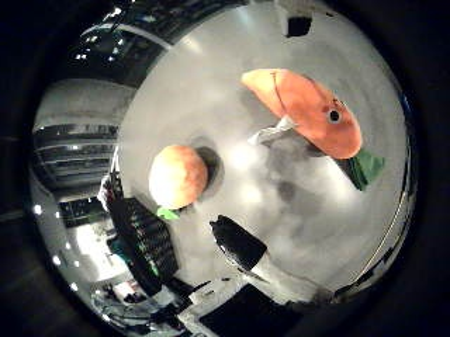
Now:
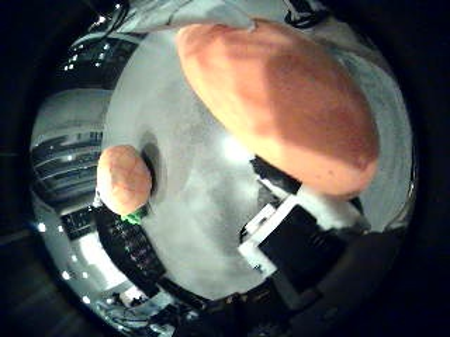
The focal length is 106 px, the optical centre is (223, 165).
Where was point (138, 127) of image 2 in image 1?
[187, 131]
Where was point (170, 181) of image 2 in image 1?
[228, 182]
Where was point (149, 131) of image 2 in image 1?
[204, 134]
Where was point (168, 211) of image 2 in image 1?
[216, 207]
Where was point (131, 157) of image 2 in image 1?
[198, 159]
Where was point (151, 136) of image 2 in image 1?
[206, 140]
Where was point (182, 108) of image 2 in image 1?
[247, 127]
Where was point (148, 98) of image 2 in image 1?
[202, 107]
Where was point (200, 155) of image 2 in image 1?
[262, 163]
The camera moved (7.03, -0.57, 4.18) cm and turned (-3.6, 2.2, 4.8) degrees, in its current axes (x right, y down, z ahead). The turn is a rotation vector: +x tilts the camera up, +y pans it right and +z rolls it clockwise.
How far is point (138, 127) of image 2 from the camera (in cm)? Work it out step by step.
In image 1: (187, 131)
Lens distortion: too large to triangulate
Depth by eye ≈ 15.6 cm
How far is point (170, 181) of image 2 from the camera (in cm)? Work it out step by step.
In image 1: (228, 182)
Lens distortion: small
With the camera's turn undone = (228, 182) rotated by (3.6, -2.2, -4.8) degrees = (225, 175)
Shift in x = 225 - 170 = 55 px
Pixels from centre = 225 - 223 = 2 px
Depth = (focal length * move right - pixels from centre * move ahead) / shift = (106 * 7.03 - 2 * 4.18) / 55 = (745.18 - 8.36) / 55 = 736.82 / 55 = 13.4 cm
